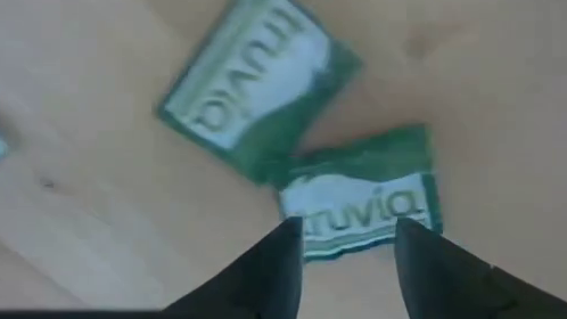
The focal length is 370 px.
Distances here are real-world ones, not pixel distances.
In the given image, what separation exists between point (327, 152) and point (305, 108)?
15 millimetres

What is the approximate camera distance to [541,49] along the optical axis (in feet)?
0.32

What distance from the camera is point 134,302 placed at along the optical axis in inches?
5.44

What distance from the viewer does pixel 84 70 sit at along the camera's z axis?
110 millimetres

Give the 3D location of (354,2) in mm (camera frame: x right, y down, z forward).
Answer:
(19, -42, 98)

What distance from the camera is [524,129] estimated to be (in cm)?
10.5

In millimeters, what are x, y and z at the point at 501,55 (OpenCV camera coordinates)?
(62, -30, 99)

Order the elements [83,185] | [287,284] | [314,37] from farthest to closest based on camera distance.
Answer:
[83,185] → [314,37] → [287,284]

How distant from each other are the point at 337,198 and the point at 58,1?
95 millimetres

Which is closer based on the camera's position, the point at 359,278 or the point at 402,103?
the point at 402,103

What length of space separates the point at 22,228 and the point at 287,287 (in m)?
0.11

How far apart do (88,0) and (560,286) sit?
0.584 feet

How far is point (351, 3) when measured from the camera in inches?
3.87

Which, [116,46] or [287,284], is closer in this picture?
[287,284]

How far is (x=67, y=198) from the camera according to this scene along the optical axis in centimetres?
12.5

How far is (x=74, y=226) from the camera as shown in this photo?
0.422 feet

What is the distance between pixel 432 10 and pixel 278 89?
0.05 m

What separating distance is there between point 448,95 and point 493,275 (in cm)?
5.9

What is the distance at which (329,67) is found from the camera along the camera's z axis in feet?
0.33

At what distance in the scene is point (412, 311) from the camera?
8.5 cm

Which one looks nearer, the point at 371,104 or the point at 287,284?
the point at 287,284

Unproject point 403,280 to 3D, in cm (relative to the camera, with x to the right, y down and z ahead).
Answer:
(3.1, 3.1, 9.1)

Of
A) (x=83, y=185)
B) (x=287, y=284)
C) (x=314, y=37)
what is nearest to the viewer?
(x=287, y=284)
